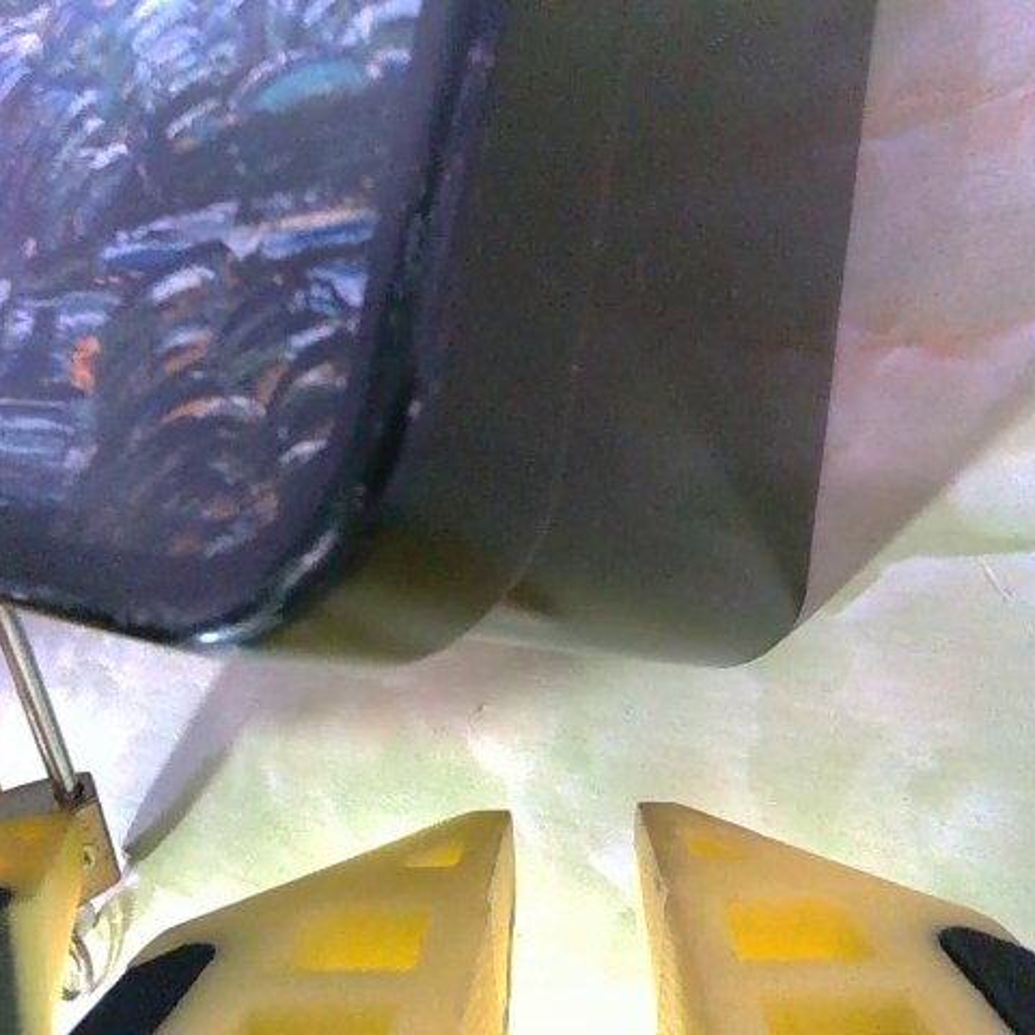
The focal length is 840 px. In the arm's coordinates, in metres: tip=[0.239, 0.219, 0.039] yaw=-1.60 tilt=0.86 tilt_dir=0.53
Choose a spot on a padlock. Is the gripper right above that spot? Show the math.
Padlock: pixel (93, 837)
Where the gripper would land: (678, 825)
Gap right in the image ≈ -0.118 m
Gap up in the image ≈ -0.004 m
Image right, in the arm's axes = (cos(yaw), sin(yaw)) = (cos(-1.60), sin(-1.60)) = (-0.029, -1.000)
Image up, in the arm's axes = (-sin(yaw), cos(yaw)) = (1.000, -0.029)
Move = gap right × image right + gap up × image up = -0.118 × (-0.029, -1.000) + (-0.004) × (1.000, -0.029) = (-0.001, 0.118) m
Target = tip + move = (0.239, 0.219) + (-0.001, 0.118) = (0.238, 0.337) m
Distance to move = √((-0.001)² + 0.118²) = 0.118 m
Lined up (within 0.02 m)? 0.118 ≥ 0.02, so no
